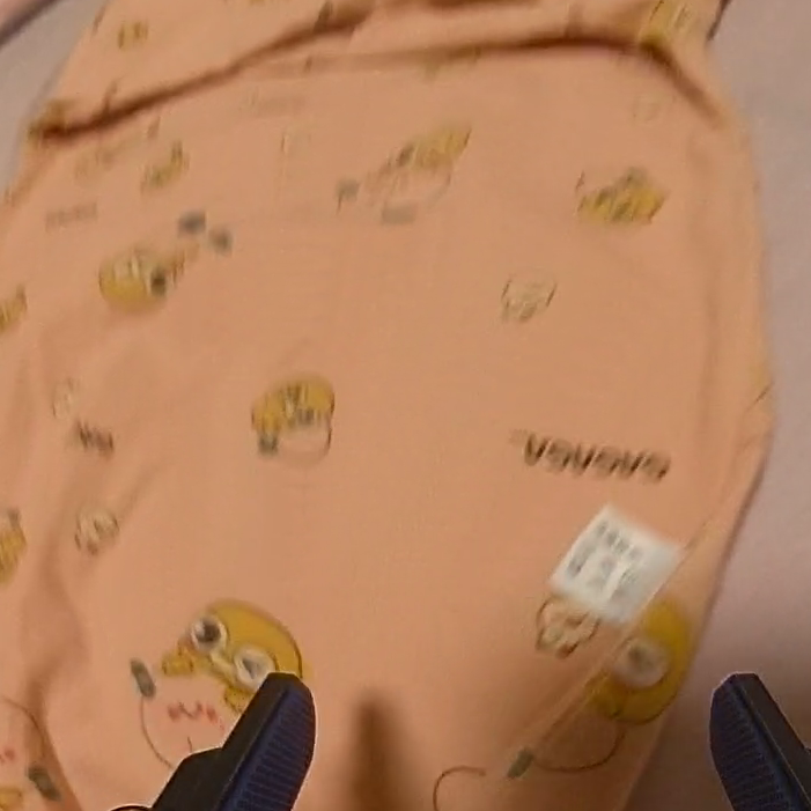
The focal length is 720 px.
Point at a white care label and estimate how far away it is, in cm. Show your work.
Location: (616, 570)
Opposite edges: (585, 613), (642, 526)
Size in pixels = √((642 - 585)² + (613 - 526)²) = 104 px
Real size ≈ 2.0 cm
Distance = focal length · real size / size in pixels = 720 · 2.0 / 104 = 13.8 cm
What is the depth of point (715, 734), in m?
0.104
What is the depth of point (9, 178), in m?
0.279
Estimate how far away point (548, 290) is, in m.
0.162
